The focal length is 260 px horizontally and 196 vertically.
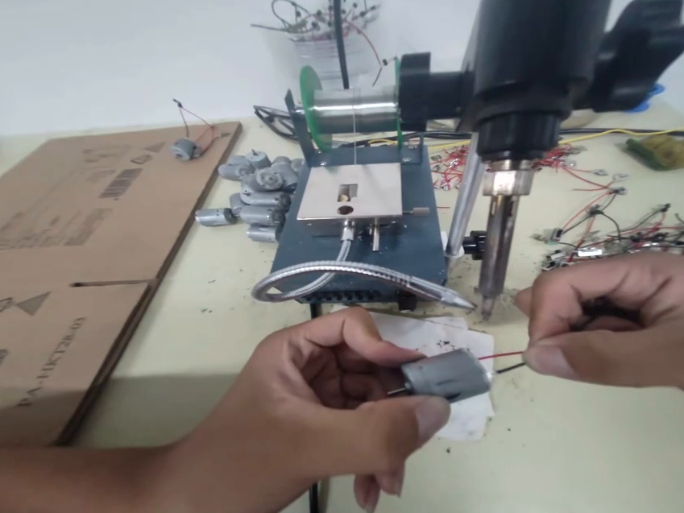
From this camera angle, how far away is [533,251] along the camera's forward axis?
0.709ft

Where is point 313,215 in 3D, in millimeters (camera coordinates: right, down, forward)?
(-16, -33, 166)

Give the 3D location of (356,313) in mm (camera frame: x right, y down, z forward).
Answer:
(8, 38, 132)

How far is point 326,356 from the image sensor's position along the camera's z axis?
0.13 m

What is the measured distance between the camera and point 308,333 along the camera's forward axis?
13.0 cm

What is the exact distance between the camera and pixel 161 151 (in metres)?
0.42

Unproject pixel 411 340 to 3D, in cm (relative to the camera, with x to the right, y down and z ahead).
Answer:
(5.1, 8.1, 18.4)

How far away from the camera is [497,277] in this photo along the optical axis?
0.262 ft

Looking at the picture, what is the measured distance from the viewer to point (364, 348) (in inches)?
4.68

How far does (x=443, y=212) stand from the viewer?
264 millimetres

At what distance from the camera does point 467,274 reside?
0.713 ft

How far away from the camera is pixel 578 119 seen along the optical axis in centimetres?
29.6
